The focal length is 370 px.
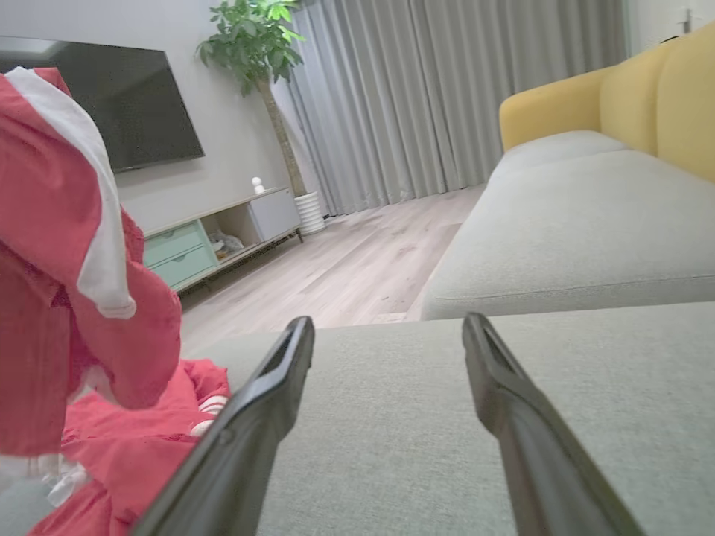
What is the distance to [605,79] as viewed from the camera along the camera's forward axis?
210.0 centimetres

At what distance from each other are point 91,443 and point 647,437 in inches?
17.36

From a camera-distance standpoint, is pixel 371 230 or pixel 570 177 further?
pixel 371 230

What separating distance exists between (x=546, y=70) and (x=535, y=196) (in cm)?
279.8

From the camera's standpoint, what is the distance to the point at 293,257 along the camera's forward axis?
2.83 m

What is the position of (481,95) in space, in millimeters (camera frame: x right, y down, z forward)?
(1090, -1510, 3269)

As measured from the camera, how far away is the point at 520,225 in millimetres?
718

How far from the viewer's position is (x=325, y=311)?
5.297 feet

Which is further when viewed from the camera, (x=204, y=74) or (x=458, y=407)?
(x=204, y=74)

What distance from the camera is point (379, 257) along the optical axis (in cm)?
214.9

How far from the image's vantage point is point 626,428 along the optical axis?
0.671ft

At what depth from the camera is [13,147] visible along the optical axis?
22.4 centimetres

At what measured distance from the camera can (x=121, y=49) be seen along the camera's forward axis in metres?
2.40

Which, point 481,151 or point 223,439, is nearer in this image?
point 223,439

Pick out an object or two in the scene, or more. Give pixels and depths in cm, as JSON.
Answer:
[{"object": "hanging garment", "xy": [40, 246], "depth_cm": 21.9}]

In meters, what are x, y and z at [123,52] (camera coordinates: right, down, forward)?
(-1.429, -1.316, 2.400)

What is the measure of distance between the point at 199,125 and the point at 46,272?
121.00 inches

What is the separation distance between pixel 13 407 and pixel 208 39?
3439mm
